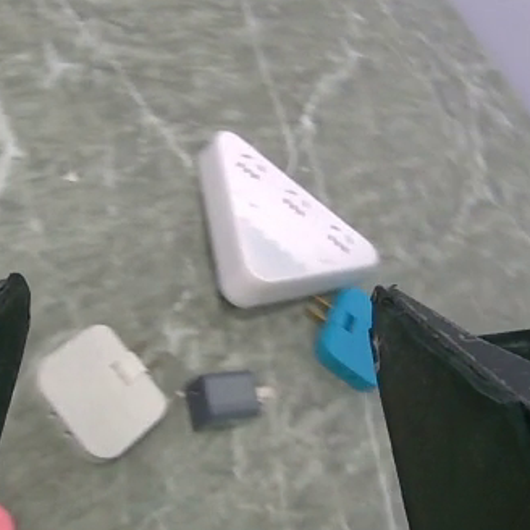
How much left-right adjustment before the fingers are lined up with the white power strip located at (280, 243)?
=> 0.041 m right, approximately.
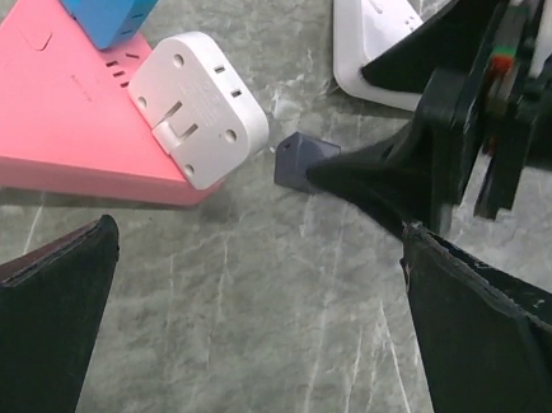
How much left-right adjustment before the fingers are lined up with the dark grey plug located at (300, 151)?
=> 0.018 m right, approximately.
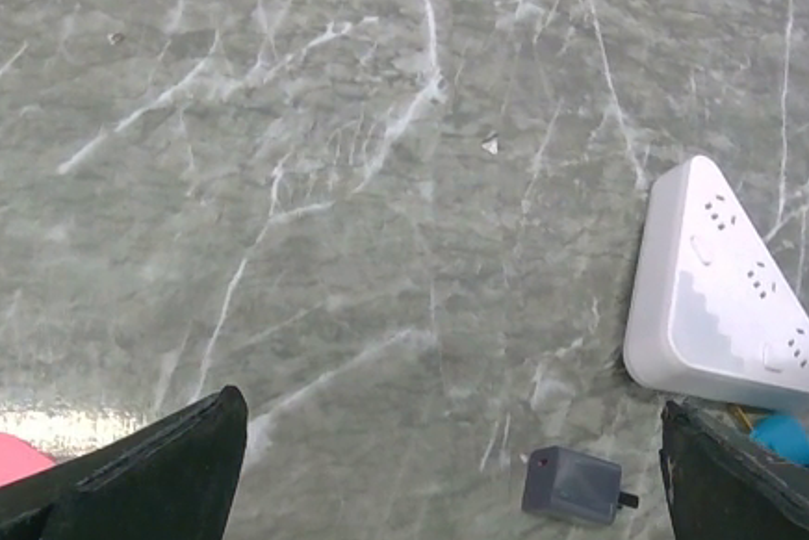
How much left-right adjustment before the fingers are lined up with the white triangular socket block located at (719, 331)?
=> 0.118 m right, approximately.
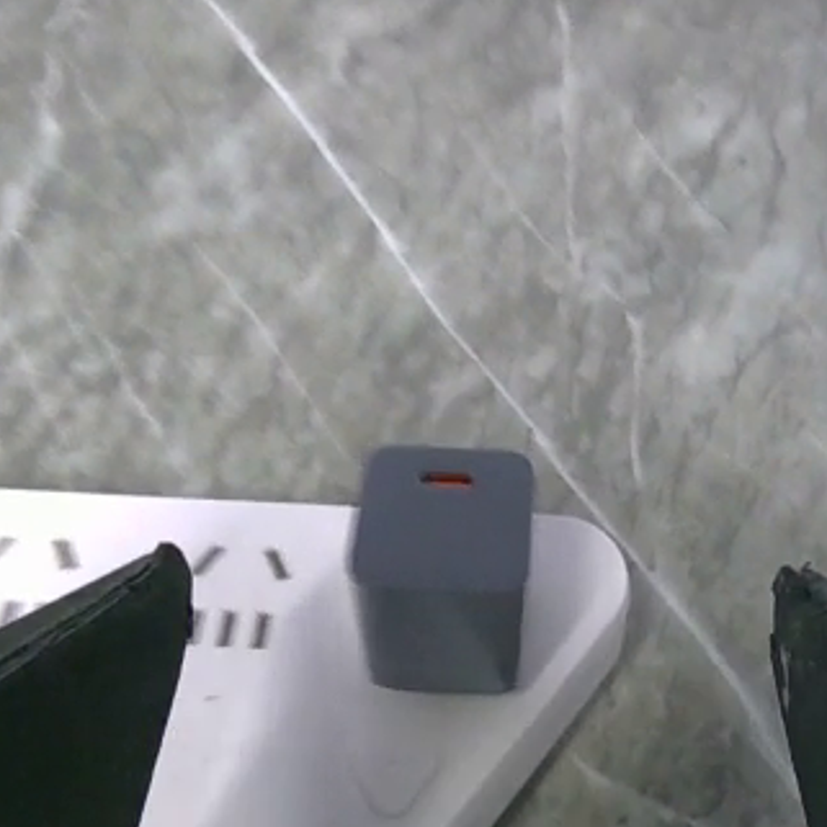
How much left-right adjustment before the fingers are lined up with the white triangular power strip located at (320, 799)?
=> 0.029 m left, approximately.
